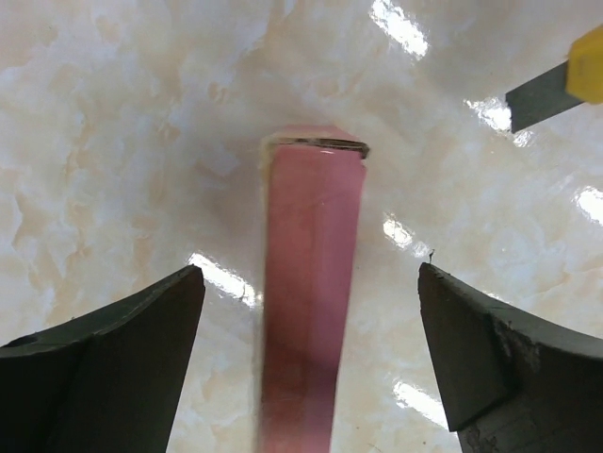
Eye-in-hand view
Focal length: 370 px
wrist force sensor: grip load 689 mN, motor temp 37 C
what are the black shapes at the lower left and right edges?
the gripper's fingers
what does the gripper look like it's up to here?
It seems to be lining up to grasp the long item between its open jaws, or to have just let go of it.
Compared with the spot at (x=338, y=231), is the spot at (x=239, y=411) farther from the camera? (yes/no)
Yes
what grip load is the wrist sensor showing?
The grip load reads 689 mN.
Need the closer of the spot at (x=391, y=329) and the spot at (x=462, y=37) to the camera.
spot at (x=462, y=37)
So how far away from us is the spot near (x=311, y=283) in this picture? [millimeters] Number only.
101
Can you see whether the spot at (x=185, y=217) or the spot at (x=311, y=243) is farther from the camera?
spot at (x=185, y=217)
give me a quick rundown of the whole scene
The camera looks down at a shiny, cream and grey marble-patterned surface with bright reflections. Two dark gripper fingers come in from the lower left and right, with a long pinkish-red item between them. A yellow thing with a flat dark grey end pokes in at the upper right.
